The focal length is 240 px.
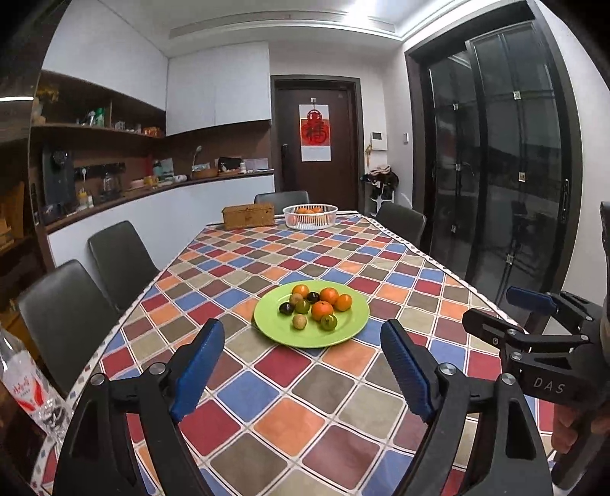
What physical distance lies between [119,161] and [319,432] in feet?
7.161

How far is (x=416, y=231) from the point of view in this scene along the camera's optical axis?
0.794 m

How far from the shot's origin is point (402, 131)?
187.8 cm

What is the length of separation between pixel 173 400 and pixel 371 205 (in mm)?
2555

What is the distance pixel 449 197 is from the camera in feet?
5.258

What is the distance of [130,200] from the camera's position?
3.602ft

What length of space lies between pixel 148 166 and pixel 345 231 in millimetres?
2167

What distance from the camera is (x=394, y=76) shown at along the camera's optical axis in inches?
68.03

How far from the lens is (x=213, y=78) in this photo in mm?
1551

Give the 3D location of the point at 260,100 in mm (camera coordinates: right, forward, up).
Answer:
(-377, 1711, 1405)

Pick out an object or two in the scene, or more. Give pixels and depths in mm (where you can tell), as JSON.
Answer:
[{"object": "plastic bottle", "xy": [23, 385]}, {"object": "white basket", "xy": [309, 224], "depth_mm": 1039}, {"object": "green plate", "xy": [274, 336], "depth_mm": 370}, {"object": "small brownish fruit", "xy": [300, 321], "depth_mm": 407}, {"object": "wooden box", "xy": [248, 216], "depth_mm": 1091}]

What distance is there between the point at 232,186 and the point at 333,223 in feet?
4.298

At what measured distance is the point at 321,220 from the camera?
1.035m

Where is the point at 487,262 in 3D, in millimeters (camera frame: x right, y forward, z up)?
(1236, 1218, -21)

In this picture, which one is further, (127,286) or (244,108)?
(244,108)

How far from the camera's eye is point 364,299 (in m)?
0.456

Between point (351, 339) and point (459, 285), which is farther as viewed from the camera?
point (459, 285)

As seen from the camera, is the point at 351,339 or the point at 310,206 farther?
the point at 310,206
